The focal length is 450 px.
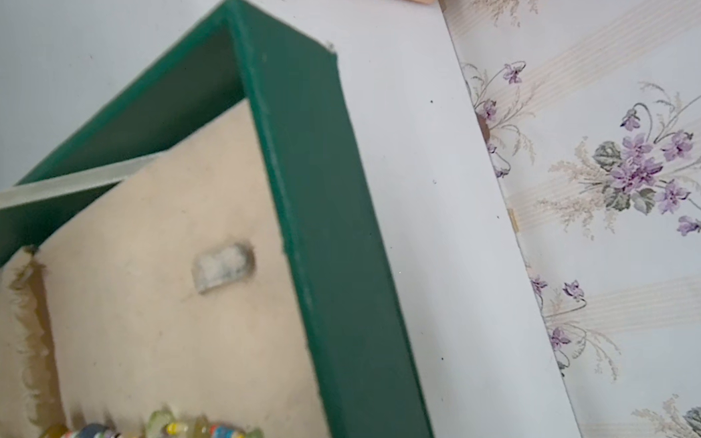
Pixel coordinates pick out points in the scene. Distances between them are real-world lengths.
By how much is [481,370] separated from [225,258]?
0.322 m

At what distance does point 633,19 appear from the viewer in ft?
1.205

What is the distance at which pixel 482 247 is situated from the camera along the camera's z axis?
1.338 feet

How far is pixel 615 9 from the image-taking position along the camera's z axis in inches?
14.83

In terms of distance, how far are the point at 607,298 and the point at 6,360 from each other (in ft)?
1.458

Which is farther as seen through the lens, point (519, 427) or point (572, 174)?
point (572, 174)

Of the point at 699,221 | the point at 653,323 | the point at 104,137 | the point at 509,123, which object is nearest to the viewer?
the point at 104,137

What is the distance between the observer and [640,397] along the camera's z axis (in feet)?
1.329

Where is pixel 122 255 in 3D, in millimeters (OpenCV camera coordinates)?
(-61, 9, 126)

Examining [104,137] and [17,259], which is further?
[17,259]

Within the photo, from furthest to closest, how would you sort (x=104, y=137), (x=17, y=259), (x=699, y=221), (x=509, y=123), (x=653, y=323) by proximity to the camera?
(x=509, y=123) > (x=653, y=323) > (x=699, y=221) > (x=17, y=259) > (x=104, y=137)

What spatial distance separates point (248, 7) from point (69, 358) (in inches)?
4.81

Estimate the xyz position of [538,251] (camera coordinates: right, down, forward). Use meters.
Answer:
(0.197, 0.032, 0.458)

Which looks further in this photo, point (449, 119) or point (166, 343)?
point (449, 119)

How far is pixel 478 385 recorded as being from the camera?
36.3 centimetres

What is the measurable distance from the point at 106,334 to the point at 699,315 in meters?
0.433

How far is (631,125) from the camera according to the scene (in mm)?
379

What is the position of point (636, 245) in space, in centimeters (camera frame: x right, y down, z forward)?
(25.8, 2.2, 39.0)

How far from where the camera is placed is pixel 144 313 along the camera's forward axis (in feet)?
0.402

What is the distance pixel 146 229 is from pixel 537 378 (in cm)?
39.0

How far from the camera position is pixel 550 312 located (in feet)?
1.498

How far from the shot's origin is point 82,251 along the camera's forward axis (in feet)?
0.449

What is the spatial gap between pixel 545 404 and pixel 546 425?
0.017 m
